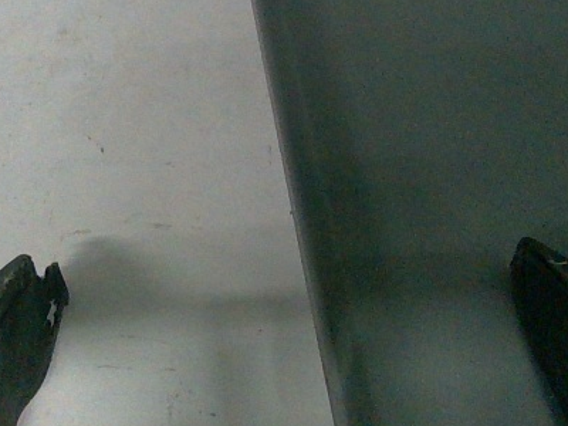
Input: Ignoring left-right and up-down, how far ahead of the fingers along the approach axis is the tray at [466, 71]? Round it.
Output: roughly 0.05 m
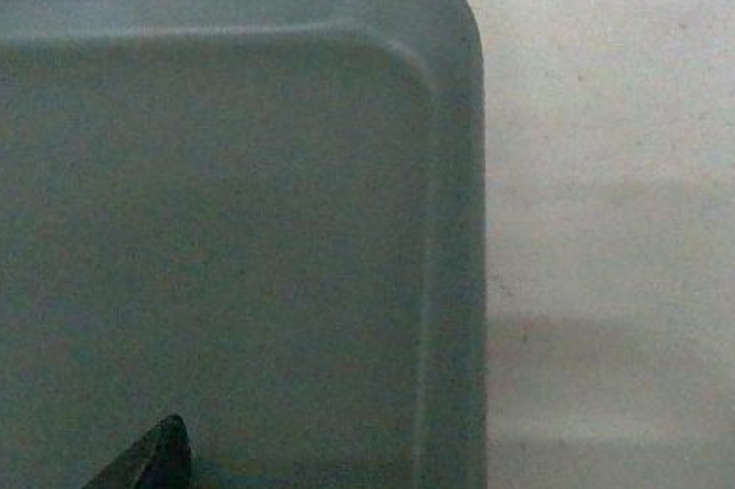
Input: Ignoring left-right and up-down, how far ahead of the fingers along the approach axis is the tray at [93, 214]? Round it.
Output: roughly 0.04 m
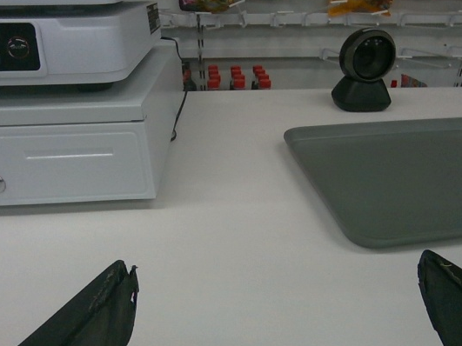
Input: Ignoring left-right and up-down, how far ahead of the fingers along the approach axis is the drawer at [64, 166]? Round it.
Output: roughly 0.22 m
